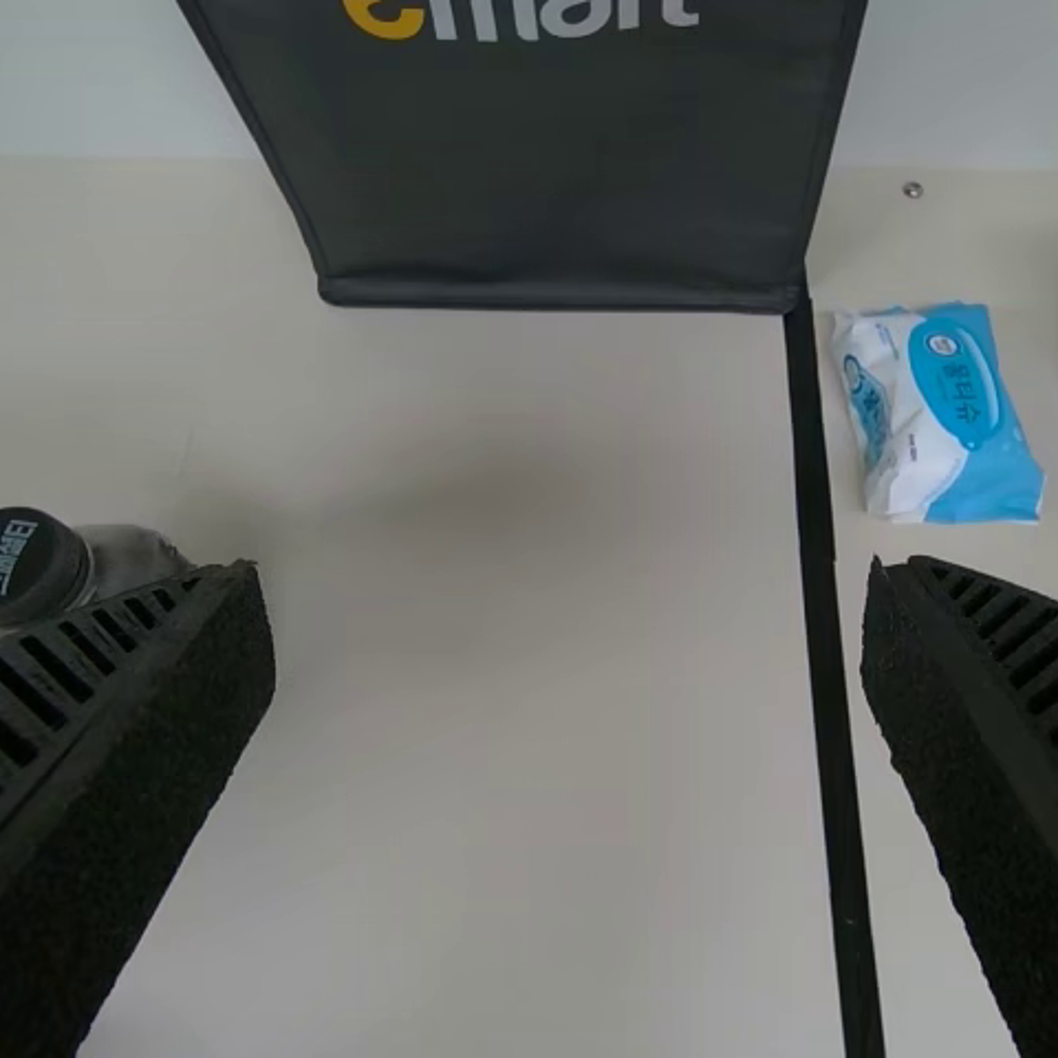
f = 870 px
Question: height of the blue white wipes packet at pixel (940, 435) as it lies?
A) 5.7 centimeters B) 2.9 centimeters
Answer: A

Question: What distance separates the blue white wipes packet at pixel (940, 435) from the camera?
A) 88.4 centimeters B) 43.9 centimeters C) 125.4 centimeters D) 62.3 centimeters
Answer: B

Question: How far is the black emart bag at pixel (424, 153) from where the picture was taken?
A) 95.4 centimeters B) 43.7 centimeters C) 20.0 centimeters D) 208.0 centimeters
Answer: B

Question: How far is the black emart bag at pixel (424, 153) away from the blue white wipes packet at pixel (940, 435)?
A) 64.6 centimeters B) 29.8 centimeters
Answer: B

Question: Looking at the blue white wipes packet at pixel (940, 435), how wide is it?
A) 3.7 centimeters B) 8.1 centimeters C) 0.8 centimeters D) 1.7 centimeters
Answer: B

